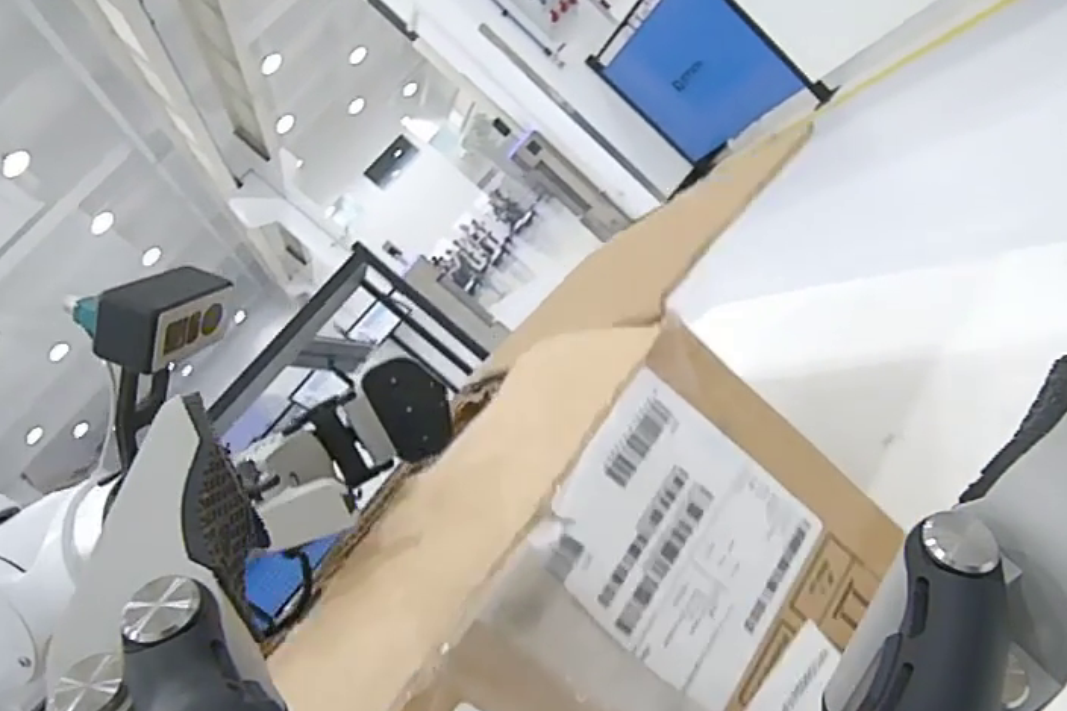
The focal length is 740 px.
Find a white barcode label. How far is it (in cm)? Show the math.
Location: (691, 570)
Endpoints: (608, 629), (749, 457)
Size in pixels = √((749 − 608)² + (629 − 457)²) = 222 px
True size ≈ 7.4 cm
Depth = focal length × true size ÷ size in pixels = 740 × 7.4 ÷ 222 = 24.7 cm
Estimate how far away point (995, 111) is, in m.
2.154
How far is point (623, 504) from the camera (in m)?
0.240
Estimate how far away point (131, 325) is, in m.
0.320
